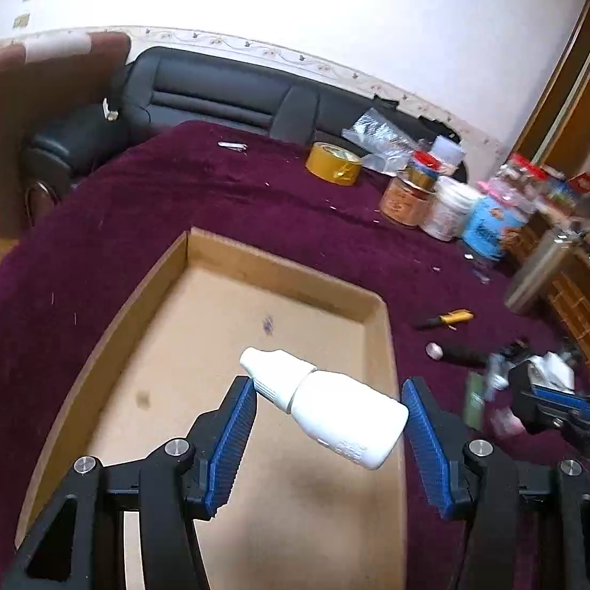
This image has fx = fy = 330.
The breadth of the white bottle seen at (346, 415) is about 0.023 m.
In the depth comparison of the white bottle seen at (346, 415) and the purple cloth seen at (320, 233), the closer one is the white bottle.
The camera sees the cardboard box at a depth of 0.161 m.
